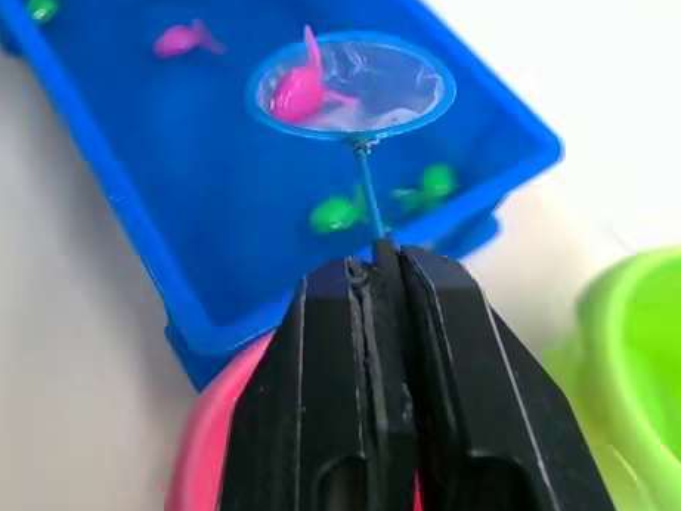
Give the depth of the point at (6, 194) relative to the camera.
0.284 m.

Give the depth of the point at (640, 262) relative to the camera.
0.227 m.

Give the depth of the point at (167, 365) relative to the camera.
0.255 m.

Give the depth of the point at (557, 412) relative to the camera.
0.063 m.

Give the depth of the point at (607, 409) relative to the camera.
0.196 m.

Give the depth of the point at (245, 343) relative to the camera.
0.204 m.

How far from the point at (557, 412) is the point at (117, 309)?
0.238 m.

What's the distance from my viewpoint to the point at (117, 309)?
0.265 m.

